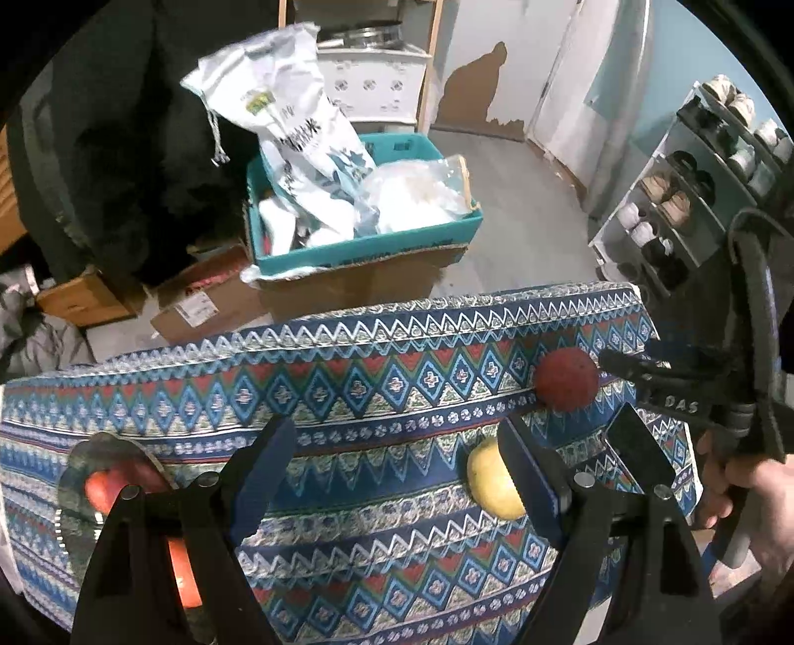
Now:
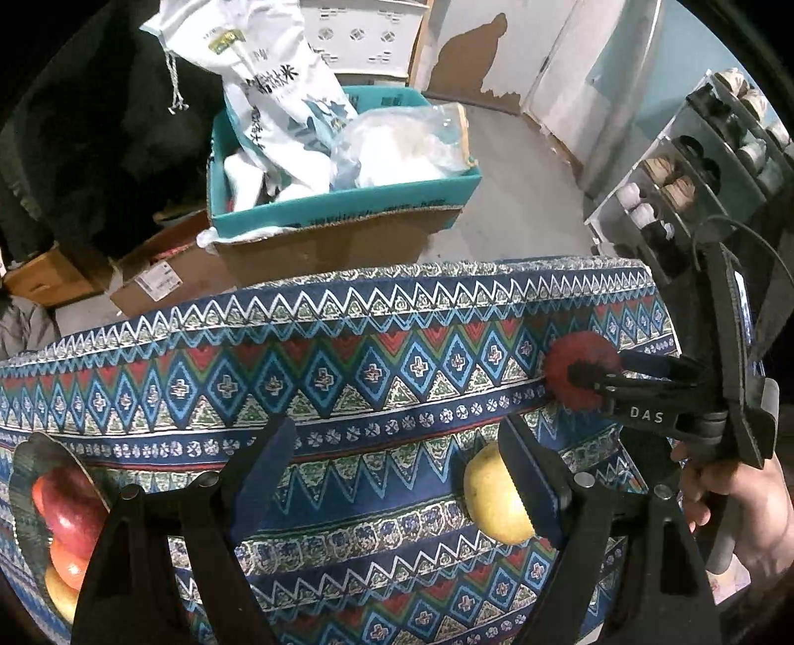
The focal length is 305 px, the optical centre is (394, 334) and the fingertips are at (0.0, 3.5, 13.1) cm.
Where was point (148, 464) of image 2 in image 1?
[210, 458]
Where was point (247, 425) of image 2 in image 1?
[298, 424]
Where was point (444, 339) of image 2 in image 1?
[451, 358]
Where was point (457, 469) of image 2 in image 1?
[462, 460]
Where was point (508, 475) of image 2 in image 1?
[507, 472]
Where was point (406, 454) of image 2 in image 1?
[422, 447]
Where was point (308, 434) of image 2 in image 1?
[346, 431]
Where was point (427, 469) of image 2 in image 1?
[438, 459]
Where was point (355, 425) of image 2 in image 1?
[382, 424]
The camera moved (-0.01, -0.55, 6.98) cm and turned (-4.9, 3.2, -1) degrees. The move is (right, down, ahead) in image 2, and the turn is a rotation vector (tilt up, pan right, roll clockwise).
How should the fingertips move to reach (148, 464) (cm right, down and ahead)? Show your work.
Same point in image 1: (210, 458)
Lens distortion: too large to triangulate
Depth: about 15.5 cm
Right of the camera: about -18.4 cm
Down from the camera: about 9.7 cm
Offset = (right, down, depth) - fingertips = (-18.4, 9.7, 15.5) - (0.0, 3.5, 13.1) = (-18.4, 6.2, 2.4) cm
Would closing now pinch that exact spot? no
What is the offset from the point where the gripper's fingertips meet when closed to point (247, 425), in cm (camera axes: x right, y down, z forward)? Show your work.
Same point in image 1: (298, 424)
Lens distortion: too large to triangulate
Depth: about 18.5 cm
Right of the camera: about -10.1 cm
Down from the camera: about 6.3 cm
Offset = (right, down, depth) - fingertips = (-10.1, 6.3, 18.5) - (0.0, 3.5, 13.1) = (-10.1, 2.8, 5.4) cm
Would closing now pinch that exact spot? no
